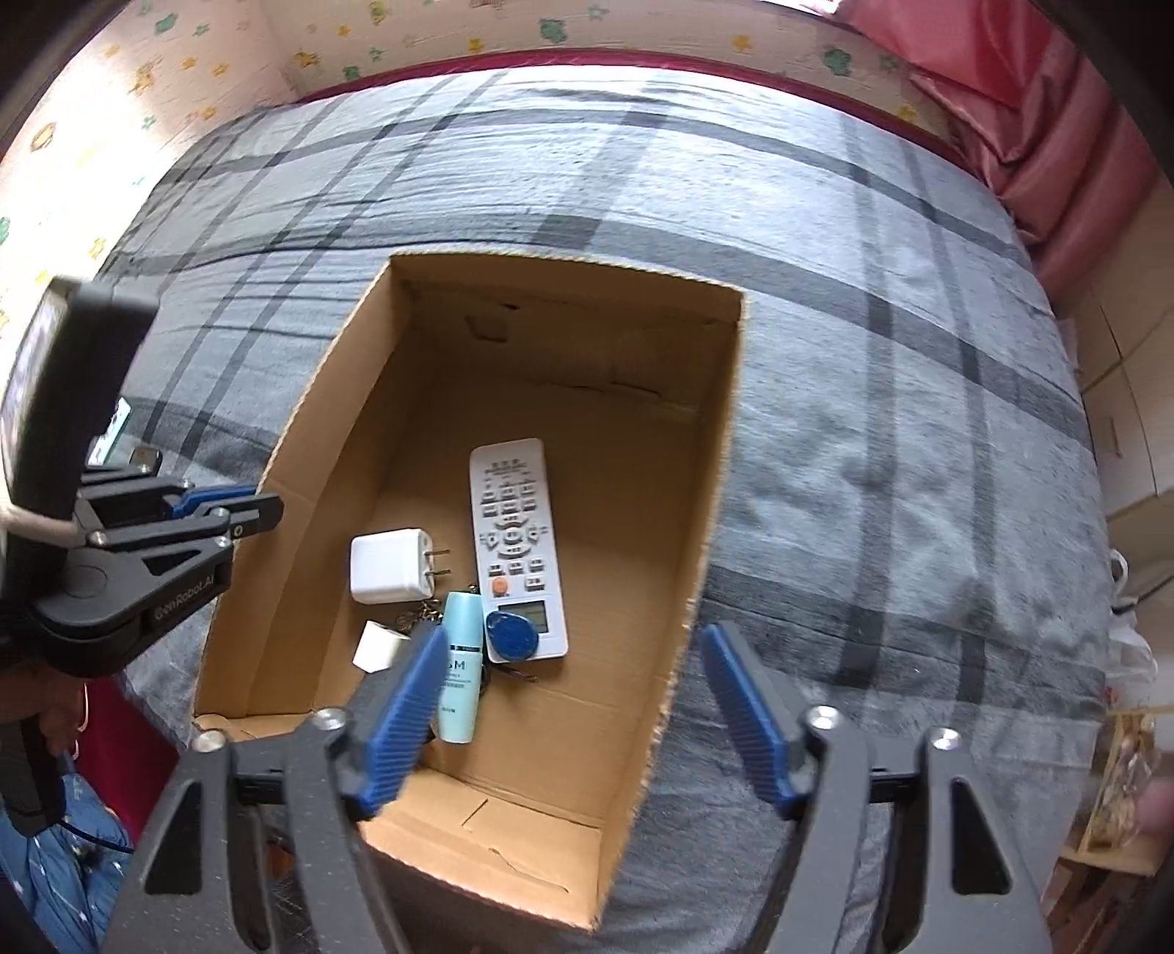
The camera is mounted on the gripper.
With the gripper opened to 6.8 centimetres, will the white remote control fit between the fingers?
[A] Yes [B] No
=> A
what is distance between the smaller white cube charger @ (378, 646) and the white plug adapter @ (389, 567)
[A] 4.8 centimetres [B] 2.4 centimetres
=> A
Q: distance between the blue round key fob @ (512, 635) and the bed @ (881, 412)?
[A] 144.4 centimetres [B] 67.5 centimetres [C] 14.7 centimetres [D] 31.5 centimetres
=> D
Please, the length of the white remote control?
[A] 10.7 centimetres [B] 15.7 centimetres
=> A
